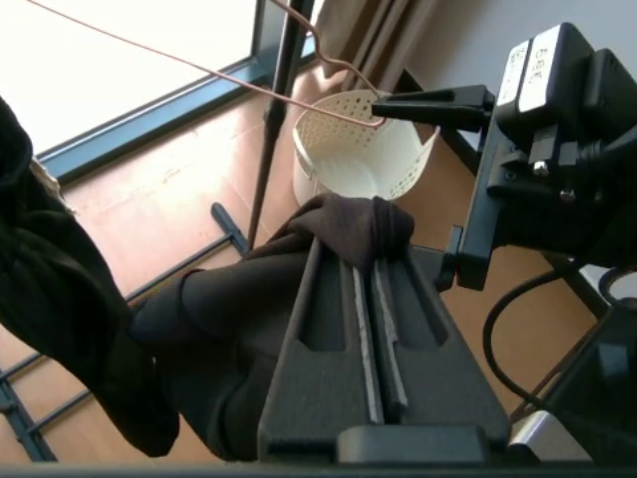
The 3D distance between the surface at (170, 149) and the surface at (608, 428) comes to 4.7 ft.
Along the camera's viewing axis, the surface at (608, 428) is 1.6 ft out.
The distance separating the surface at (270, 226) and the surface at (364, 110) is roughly 1.7 ft.
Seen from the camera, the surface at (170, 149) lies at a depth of 5.0 ft.
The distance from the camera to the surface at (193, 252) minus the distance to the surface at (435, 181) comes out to -1.1 ft.
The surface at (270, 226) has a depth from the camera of 4.9 ft.
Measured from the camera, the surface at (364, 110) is 4.7 ft away.
